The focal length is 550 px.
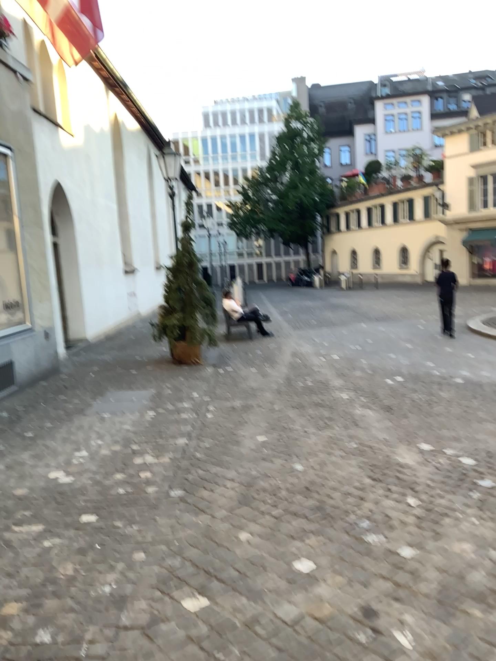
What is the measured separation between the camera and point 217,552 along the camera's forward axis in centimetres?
304

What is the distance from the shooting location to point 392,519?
3.29 meters

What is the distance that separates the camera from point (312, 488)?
3.90 m

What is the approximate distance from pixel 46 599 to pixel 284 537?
1296 millimetres

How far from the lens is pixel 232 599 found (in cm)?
256

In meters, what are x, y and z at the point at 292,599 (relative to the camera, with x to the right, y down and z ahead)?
(0.21, 1.27, 2.53)

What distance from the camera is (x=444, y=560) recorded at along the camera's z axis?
109 inches

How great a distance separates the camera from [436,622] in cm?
227

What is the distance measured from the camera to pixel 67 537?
3350 millimetres

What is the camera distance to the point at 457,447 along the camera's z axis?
14.8 feet

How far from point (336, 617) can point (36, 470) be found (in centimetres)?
321

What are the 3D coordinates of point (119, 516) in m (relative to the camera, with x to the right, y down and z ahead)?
(-0.84, 1.27, 3.62)

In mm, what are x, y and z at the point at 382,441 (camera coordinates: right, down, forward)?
(1180, 1032, 4793)

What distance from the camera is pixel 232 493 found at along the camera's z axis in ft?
12.9

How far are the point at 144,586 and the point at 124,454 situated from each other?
7.70ft
